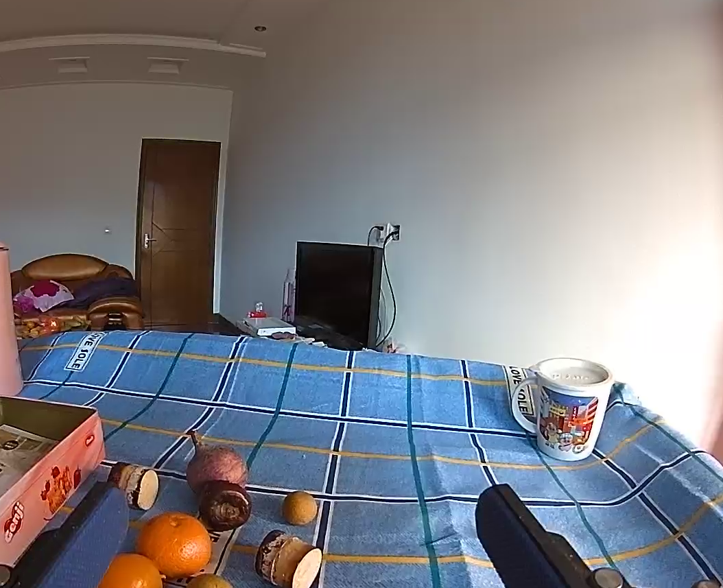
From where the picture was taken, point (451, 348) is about 161.8 centimetres away.
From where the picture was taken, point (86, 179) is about 355.4 centimetres away.
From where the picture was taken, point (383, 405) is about 49.7 centimetres away.
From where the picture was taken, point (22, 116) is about 303.1 centimetres away.
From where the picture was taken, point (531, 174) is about 130.7 centimetres away.
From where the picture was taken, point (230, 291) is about 418.6 centimetres away.
